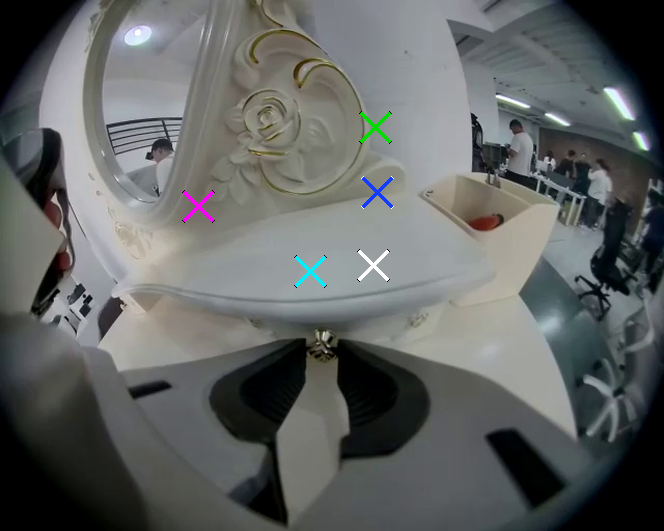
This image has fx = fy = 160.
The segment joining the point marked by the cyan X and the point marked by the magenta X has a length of 22.3 cm.
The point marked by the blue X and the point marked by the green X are 7.1 cm apart.
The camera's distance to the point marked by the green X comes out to 13.0 cm.
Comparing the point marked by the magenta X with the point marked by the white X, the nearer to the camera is the point marked by the white X.
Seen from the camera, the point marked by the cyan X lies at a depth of 8.0 cm.
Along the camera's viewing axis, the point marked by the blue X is 15.1 cm out.
